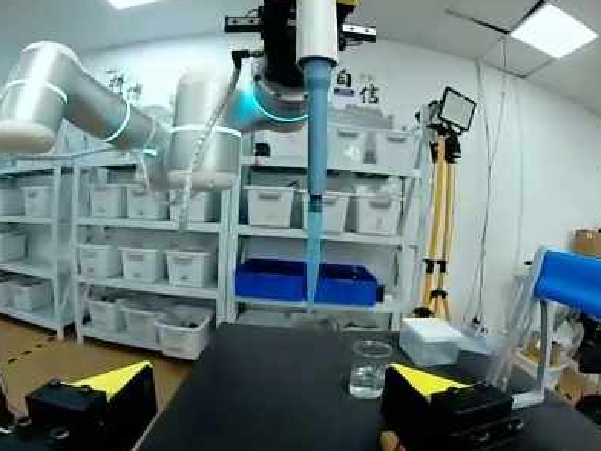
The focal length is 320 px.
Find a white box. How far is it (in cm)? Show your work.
Location: (270, 203)
Opposite edges: (249, 206), (292, 206)
Apparent size = 292 - 249 = 43 px
Physical size: about 24.8 cm
Distance from the camera = focal length * physical size / apparent size = 320 * 24.8 / 43 = 184.6 cm
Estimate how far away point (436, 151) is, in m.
1.860
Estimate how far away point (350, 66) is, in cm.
225.4
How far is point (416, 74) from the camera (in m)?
2.210
